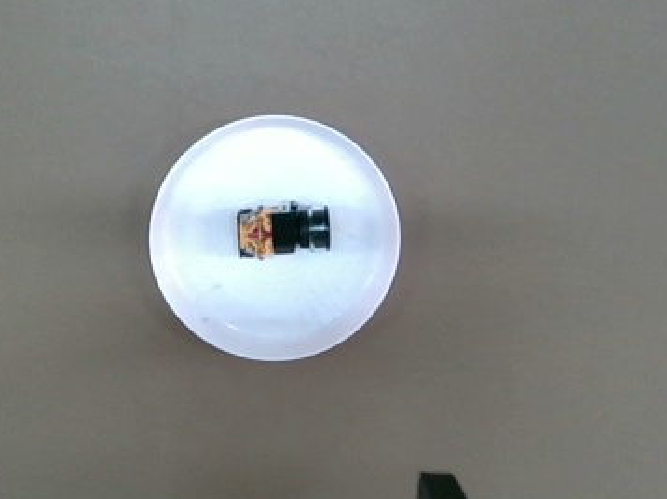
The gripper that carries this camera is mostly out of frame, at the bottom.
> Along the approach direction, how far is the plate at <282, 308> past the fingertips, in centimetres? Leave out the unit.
39
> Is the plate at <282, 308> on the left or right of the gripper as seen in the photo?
right
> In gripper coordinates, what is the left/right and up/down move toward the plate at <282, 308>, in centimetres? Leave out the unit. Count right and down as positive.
[3, 5]
